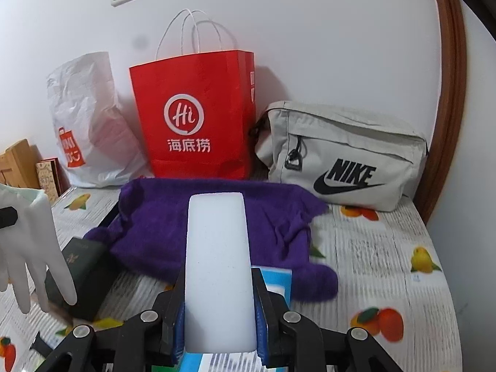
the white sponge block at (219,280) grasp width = 29 mm
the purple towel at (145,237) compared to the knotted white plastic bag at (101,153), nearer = The purple towel
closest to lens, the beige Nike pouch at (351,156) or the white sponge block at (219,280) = The white sponge block
